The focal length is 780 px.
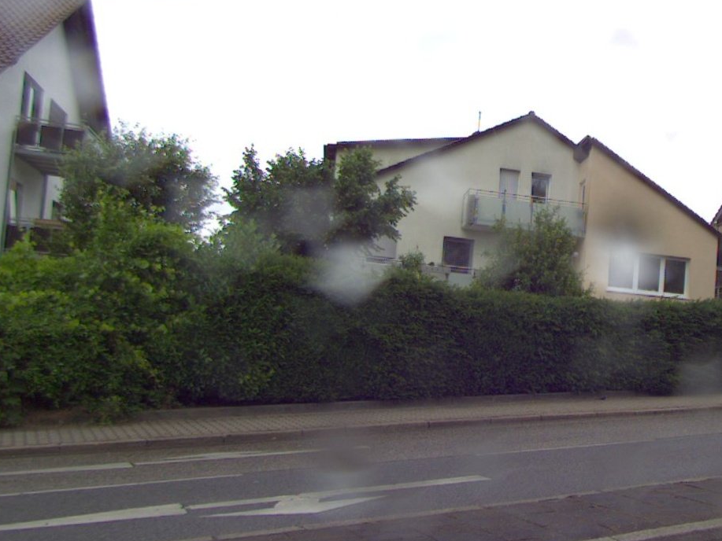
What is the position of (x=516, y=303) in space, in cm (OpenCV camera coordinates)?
(332, 67, 1622)

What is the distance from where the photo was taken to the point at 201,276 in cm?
1400

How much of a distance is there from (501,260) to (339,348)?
19.9ft

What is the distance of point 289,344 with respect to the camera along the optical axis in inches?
563

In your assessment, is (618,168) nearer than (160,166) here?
No

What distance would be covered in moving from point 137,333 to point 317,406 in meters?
3.27

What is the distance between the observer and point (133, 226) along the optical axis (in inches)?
553

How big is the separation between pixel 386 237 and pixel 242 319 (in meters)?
15.5

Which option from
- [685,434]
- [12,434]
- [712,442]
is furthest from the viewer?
[12,434]

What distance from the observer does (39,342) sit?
12.8 m

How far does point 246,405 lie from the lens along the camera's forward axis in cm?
1404

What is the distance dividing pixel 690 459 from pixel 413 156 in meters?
21.8

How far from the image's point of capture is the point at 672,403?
15271mm

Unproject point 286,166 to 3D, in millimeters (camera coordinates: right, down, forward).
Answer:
(-2191, -3054, 24763)

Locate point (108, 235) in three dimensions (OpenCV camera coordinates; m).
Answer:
(-4.16, -0.54, 14.10)

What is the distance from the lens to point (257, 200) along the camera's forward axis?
989 inches

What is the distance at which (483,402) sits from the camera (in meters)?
14.9

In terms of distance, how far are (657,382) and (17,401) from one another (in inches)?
508

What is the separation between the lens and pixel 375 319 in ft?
49.0

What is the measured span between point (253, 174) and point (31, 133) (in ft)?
20.1

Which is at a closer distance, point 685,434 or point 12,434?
point 685,434

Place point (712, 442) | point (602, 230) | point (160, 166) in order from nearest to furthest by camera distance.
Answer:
1. point (712, 442)
2. point (160, 166)
3. point (602, 230)
